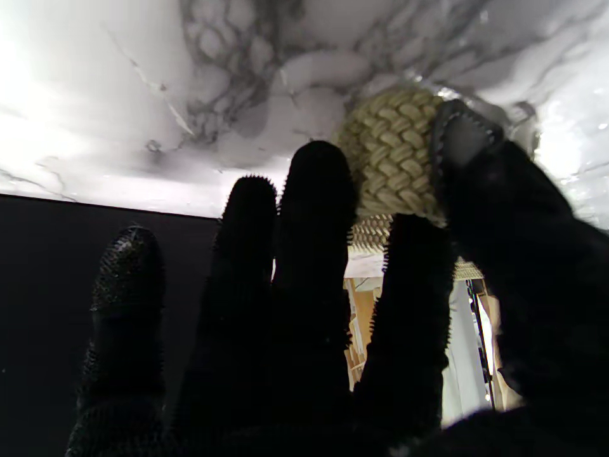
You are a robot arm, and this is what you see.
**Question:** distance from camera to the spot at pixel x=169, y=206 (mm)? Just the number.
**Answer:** 166

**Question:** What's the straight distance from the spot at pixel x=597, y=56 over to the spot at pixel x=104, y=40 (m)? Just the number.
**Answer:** 0.116

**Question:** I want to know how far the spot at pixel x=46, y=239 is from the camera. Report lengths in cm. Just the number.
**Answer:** 13.6

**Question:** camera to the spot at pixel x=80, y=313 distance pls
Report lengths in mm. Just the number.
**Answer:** 139

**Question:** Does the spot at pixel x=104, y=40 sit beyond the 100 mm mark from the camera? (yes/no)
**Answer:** No

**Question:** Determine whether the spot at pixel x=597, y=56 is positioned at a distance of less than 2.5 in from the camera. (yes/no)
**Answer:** No

